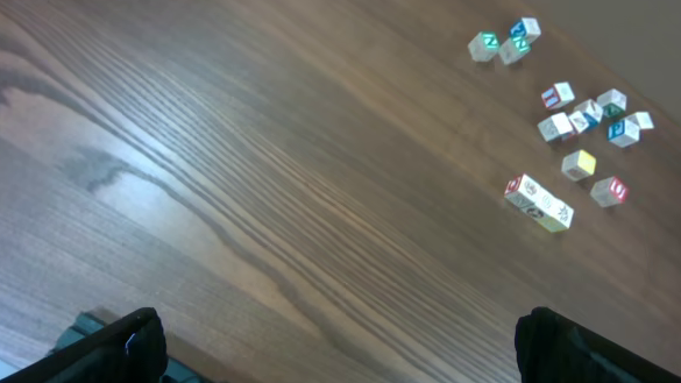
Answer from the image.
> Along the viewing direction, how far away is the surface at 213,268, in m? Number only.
0.376
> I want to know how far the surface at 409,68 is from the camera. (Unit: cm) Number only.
53.0
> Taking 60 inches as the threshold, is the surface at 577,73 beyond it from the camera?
nope
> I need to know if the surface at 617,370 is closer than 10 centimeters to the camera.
yep
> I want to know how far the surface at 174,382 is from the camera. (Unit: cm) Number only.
31.3
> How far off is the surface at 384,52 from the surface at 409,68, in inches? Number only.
1.6
